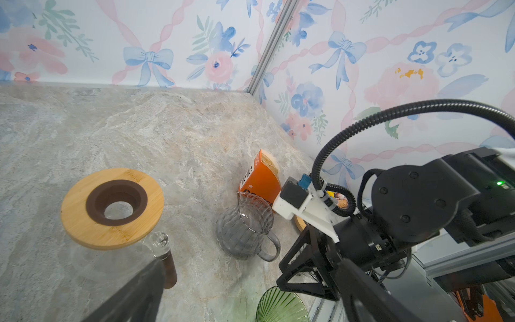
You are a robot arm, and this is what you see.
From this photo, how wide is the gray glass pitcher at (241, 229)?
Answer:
11.4 centimeters
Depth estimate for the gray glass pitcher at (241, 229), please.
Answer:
32.8 centimeters
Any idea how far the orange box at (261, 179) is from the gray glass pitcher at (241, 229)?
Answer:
13.7 centimeters
